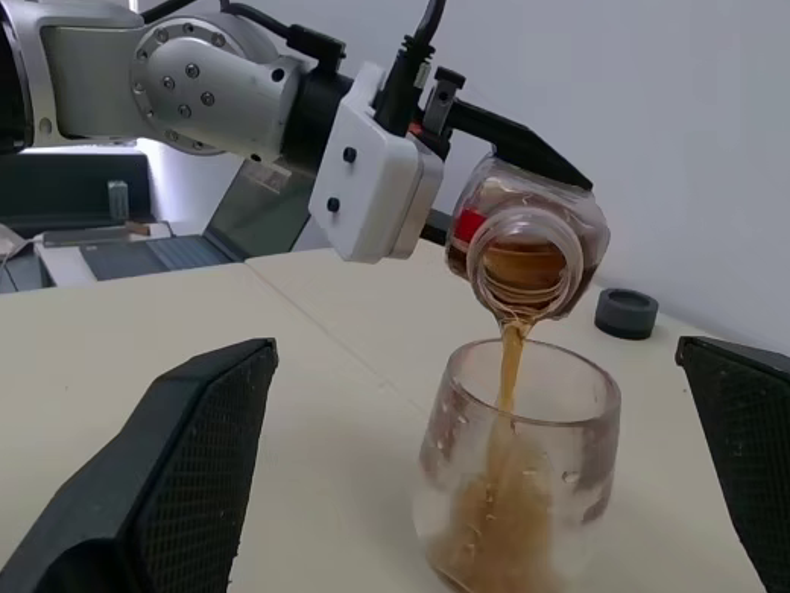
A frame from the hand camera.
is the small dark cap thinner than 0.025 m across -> no
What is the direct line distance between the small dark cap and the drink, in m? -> 0.412 m
